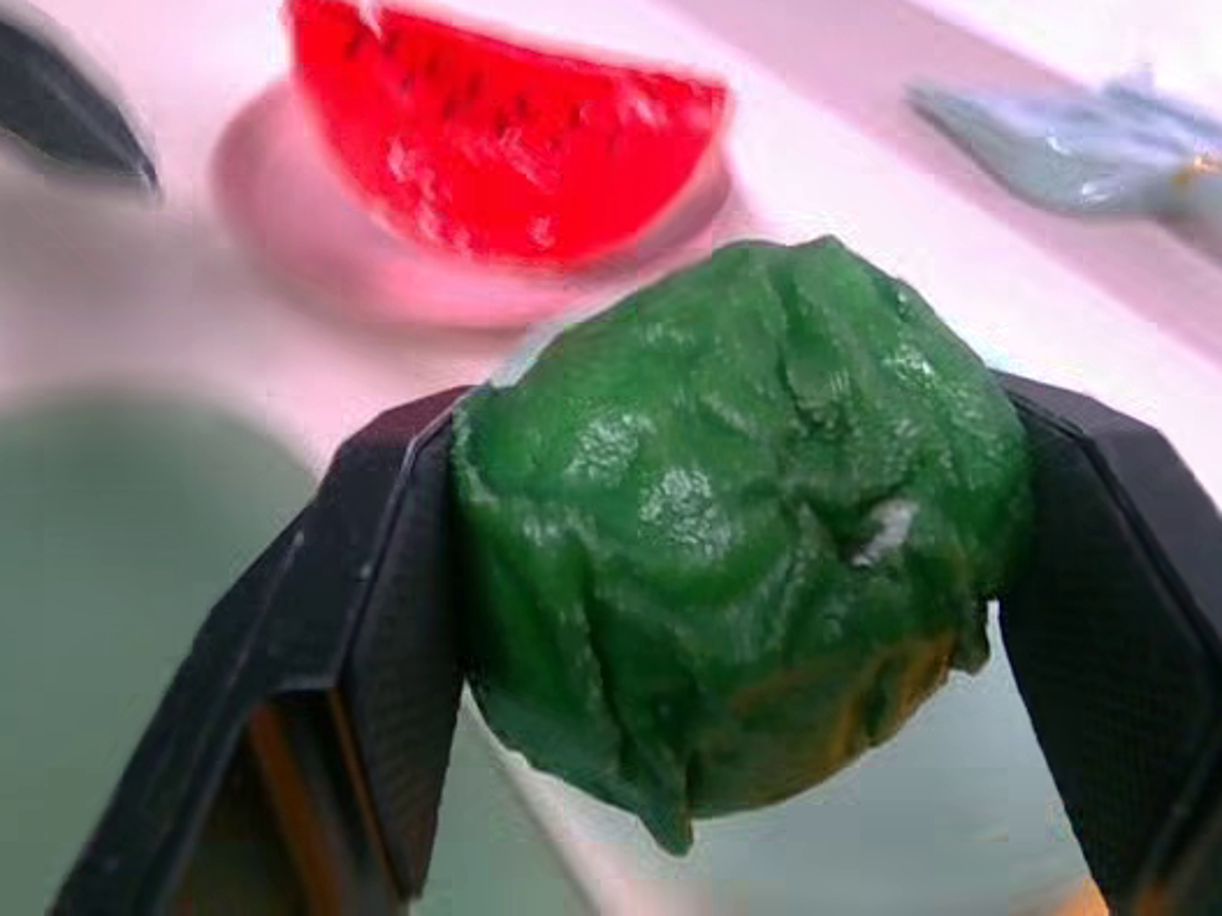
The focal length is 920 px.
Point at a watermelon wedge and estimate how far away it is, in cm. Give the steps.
Position in the image: (495, 149)
Endpoints: (303, 97), (685, 193)
Apparent span = sqrt((685 - 303)^2 + (193 - 97)^2) = 394 px
Real span: about 14.2 cm
Depth = focal length * real span / apparent span = 920 * 14.2 / 394 = 33.2 cm
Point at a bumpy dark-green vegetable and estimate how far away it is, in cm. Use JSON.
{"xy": [743, 509], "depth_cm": 7.0}
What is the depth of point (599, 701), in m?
0.072
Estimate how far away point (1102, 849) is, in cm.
6.9
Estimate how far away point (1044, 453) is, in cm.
7.9
